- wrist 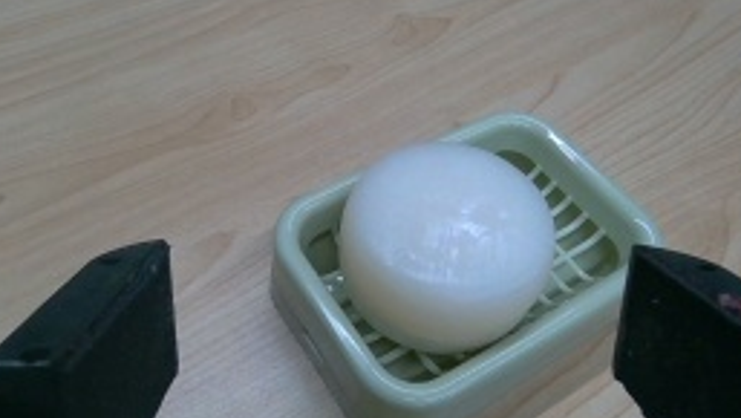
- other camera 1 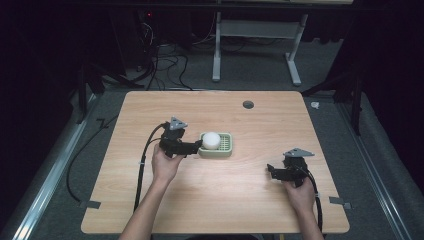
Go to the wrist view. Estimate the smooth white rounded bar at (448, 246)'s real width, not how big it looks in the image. 63 mm.
